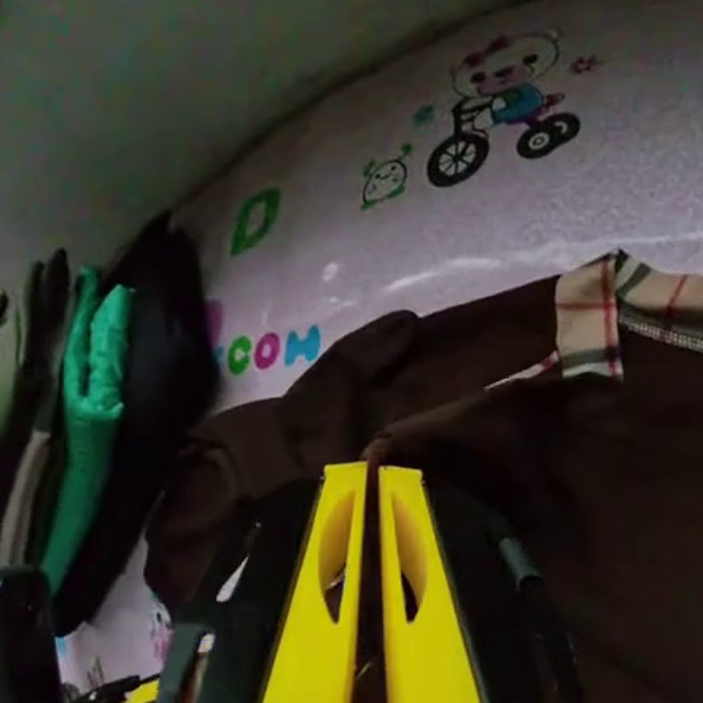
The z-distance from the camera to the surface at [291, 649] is 0.060 m.
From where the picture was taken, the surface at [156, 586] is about 0.436 m away.
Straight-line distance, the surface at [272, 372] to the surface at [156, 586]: 0.290 m.
